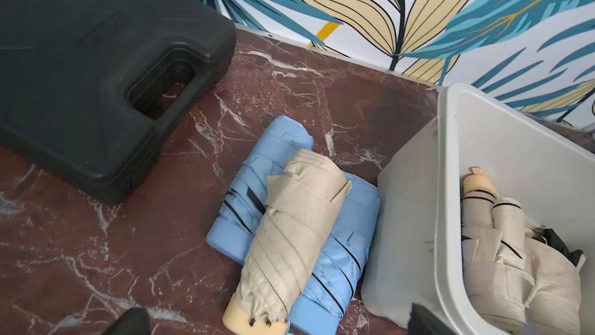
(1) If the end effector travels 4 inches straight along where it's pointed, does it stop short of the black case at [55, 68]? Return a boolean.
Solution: True
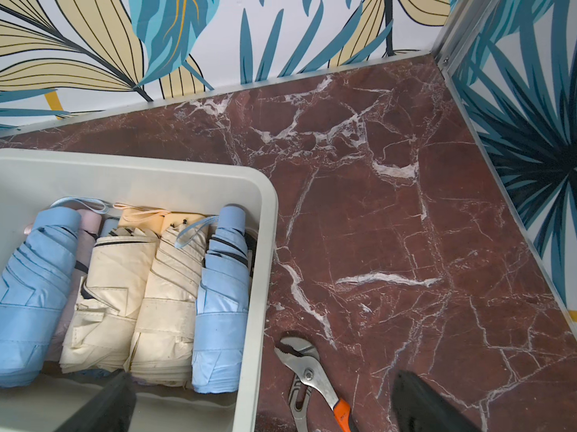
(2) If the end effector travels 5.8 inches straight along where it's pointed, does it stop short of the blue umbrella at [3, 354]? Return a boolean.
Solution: False
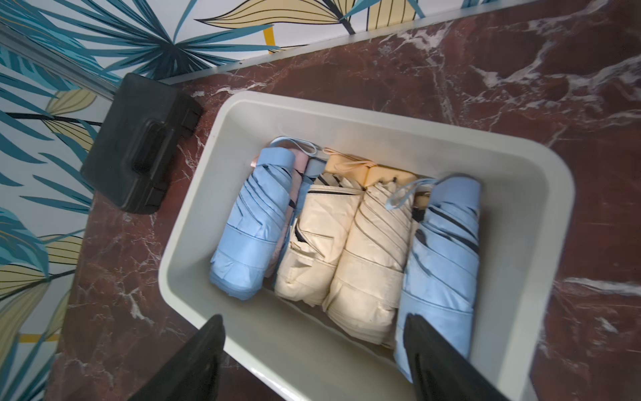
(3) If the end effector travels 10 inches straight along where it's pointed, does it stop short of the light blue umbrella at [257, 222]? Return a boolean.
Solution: False
